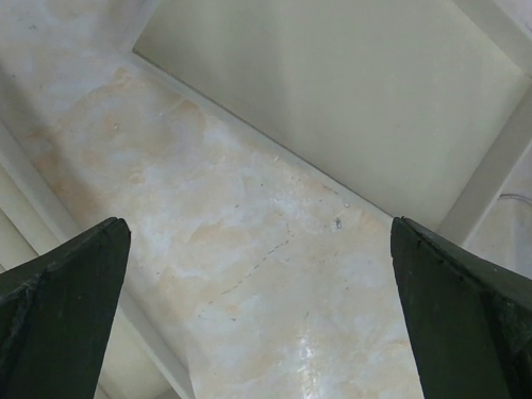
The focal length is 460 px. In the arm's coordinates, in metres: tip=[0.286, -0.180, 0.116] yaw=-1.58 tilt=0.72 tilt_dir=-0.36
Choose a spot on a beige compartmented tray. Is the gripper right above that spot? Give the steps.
Beige compartmented tray: pixel (323, 26)
Going straight down, the gripper lands at: (202, 168)
Offset right in the picture ≈ 0.066 m
Offset up in the picture ≈ 0.074 m
Picture right, in the arm's axes = (cos(yaw), sin(yaw)) = (cos(-1.58), sin(-1.58)) = (-0.009, -1.000)
Picture up, in the arm's axes = (-sin(yaw), cos(yaw)) = (1.000, -0.009)
Move = offset right × picture right + offset up × picture up = 0.066 × (-0.009, -1.000) + 0.074 × (1.000, -0.009) = (0.073, -0.067) m
Target = tip + move = (0.286, -0.180) + (0.073, -0.067) = (0.359, -0.247) m
Distance to move = √(0.073² + (-0.067)²) = 0.099 m
Lined up (within 0.02 m)? 0.099 ≥ 0.02, so no
